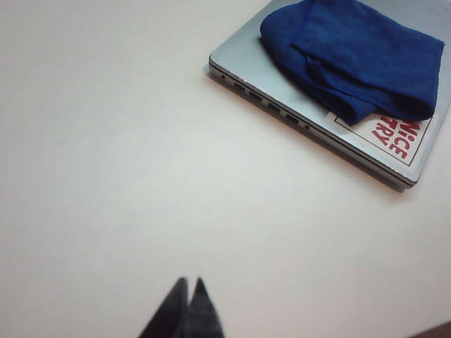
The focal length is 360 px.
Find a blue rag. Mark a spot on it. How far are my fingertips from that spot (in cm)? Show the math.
Where the fingertips would meet: at (190, 292), depth: about 9.5 cm
Blue rag: at (359, 62), depth: about 37.3 cm
Ahead = object depth - fingertip depth = 37.3 - 9.5 = 27.8 cm
Right of the fingertips: about 14.7 cm
Down from the fingertips: about -12.5 cm
Distance = sqrt(ahead^2 + right^2 + down^2) = sqrt(27.8^2 + 14.7^2 + (-12.5)^2) = 33.8 cm
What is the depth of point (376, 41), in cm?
40.5
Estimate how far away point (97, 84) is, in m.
0.356
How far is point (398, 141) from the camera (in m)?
0.343
